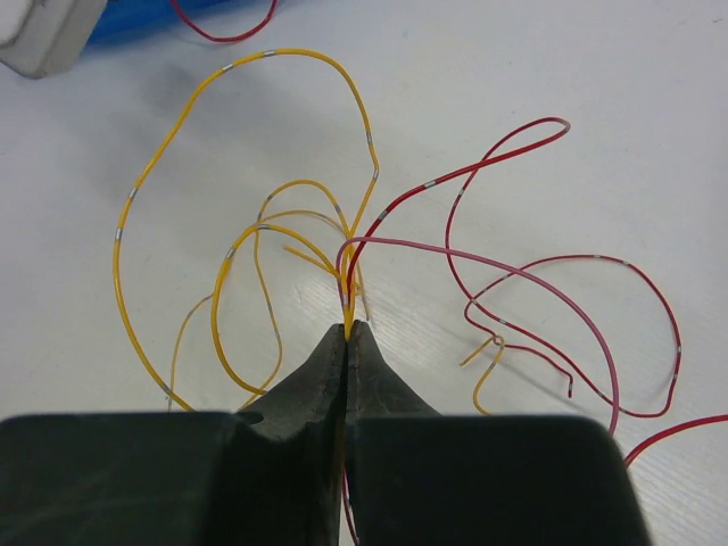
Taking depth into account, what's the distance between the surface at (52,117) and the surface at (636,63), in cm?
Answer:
It's about 41.2 cm.
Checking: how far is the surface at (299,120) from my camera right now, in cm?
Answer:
30.0 cm or so.
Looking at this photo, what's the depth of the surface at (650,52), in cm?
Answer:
That's 26.9 cm.
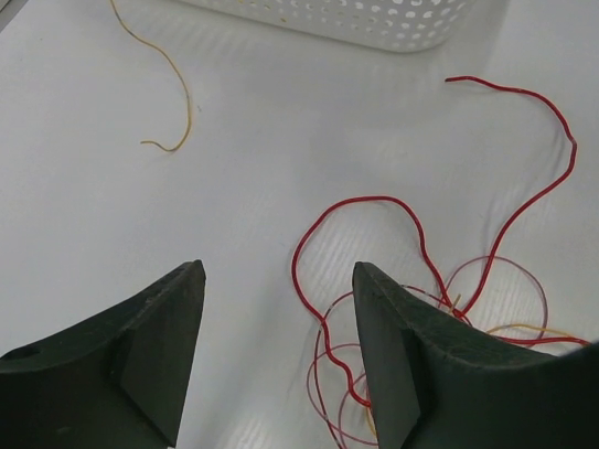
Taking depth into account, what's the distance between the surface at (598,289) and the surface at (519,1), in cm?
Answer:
It's about 23.7 cm.
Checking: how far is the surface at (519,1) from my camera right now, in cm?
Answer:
35.1 cm or so.
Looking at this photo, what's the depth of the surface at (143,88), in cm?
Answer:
That's 33.3 cm.
